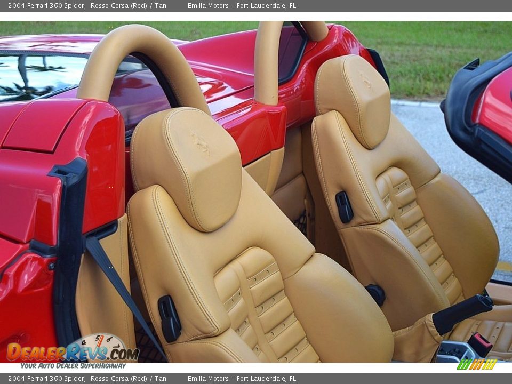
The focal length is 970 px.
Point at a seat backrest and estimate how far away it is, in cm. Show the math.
Location: (394, 200)
Edge pixels: (324, 63), (452, 302)
Size in the image = sqrt((452 - 324)^2 + (302 - 63)^2) = 271 px
Real size: about 79.6 cm
Depth = focal length * real size / size in the image = 970 * 79.6 / 271 = 284.9 cm
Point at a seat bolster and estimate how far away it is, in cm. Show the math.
Location: (172, 267)
Edge pixels: (137, 192), (204, 336)
Size in the image = sqrt((204 - 137)^2 + (336 - 192)^2) = 159 px
Real size: about 34.2 cm
Depth = focal length * real size / size in the image = 970 * 34.2 / 159 = 208.6 cm
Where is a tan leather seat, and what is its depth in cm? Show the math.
Location: (237, 257)
Edge pixels: (132, 140), (333, 359)
Size in the image = sqrt((333 - 132)^2 + (359 - 140)^2) = 297 px
Real size: about 67.7 cm
Depth = focal length * real size / size in the image = 970 * 67.7 / 297 = 221.1 cm
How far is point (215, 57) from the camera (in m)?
3.029
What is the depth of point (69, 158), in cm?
191.2
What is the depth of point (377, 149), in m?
2.885
